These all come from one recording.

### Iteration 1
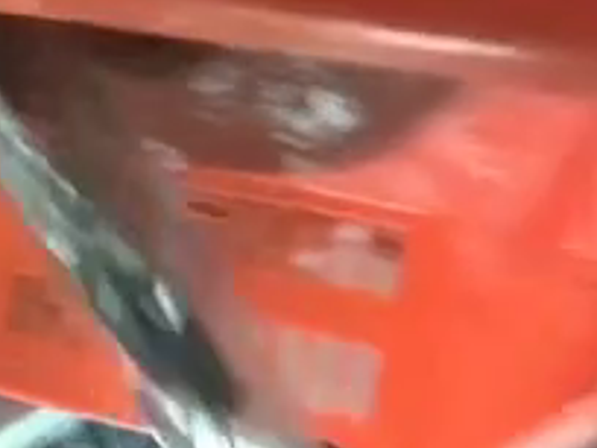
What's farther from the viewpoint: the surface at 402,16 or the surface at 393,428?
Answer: The surface at 393,428.
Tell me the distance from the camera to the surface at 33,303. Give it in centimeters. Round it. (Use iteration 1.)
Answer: 19cm.
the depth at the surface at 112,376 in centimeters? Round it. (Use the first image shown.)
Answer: 19cm.

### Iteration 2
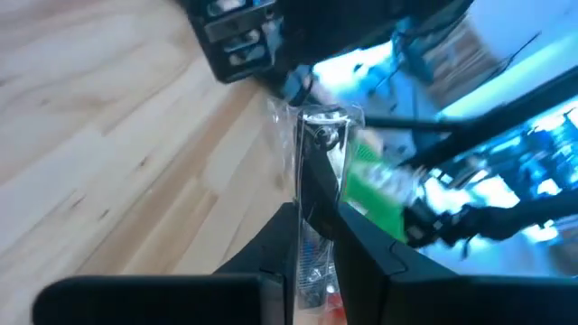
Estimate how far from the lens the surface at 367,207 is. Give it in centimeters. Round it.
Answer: 58cm.
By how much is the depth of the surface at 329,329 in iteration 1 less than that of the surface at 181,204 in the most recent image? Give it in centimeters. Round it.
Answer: 18cm.

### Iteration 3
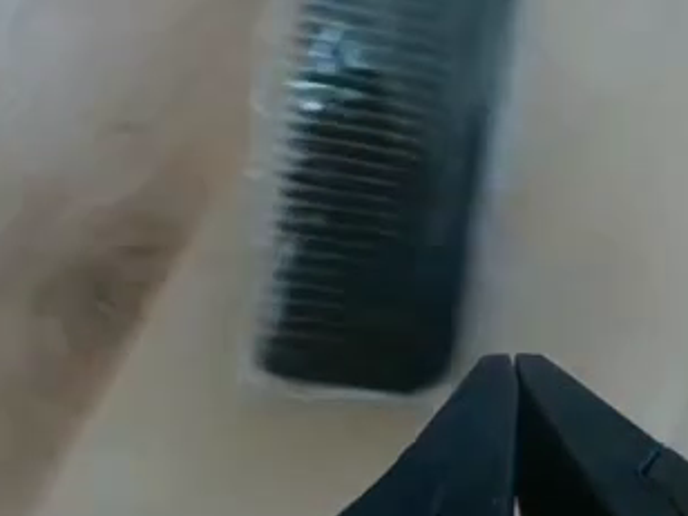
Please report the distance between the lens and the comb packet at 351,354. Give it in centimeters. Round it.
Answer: 11cm.
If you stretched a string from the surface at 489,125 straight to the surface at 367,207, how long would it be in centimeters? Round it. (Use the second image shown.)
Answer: 27cm.

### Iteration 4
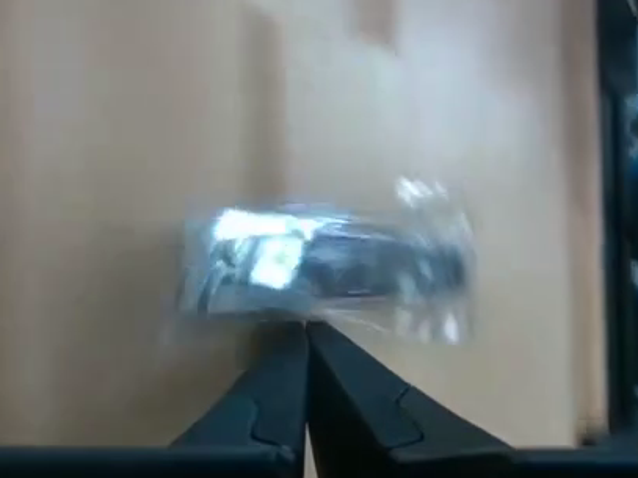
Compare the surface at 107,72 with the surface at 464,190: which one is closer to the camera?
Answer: The surface at 107,72.

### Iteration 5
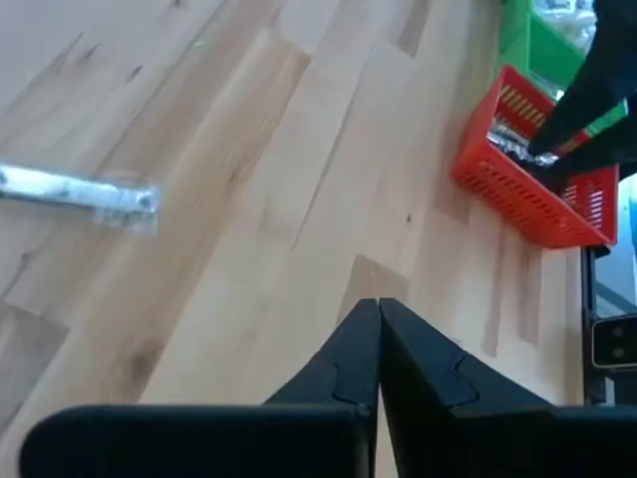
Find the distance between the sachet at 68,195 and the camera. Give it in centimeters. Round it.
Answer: 24cm.
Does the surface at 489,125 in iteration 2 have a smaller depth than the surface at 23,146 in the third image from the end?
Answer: No.
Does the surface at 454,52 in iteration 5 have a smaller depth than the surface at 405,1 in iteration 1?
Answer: No.

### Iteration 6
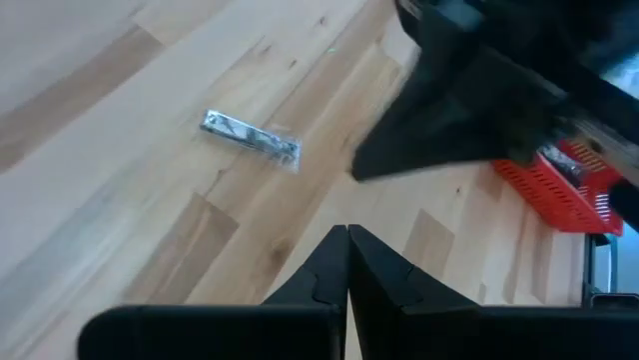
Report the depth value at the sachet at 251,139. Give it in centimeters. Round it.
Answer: 27cm.
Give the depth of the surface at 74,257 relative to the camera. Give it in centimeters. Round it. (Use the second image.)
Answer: 27cm.
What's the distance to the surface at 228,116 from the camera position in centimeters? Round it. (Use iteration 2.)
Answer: 49cm.
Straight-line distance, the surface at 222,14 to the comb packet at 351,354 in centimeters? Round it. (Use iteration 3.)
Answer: 5cm.
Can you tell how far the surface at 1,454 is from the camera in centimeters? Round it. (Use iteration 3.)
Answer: 11cm.
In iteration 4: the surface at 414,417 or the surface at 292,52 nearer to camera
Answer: The surface at 414,417.
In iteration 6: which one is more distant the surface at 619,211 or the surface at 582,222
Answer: The surface at 582,222.
